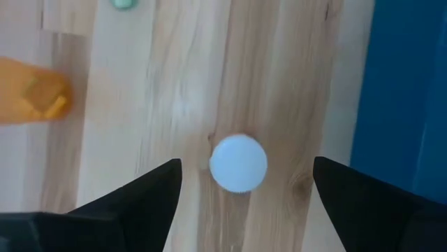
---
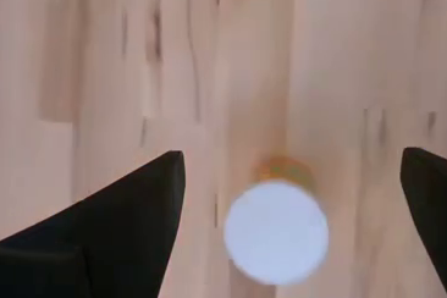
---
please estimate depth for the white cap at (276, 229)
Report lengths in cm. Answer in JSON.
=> {"estimate_cm": 16.6}
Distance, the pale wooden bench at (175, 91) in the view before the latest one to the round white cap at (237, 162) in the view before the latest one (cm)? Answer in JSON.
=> {"estimate_cm": 8.5}
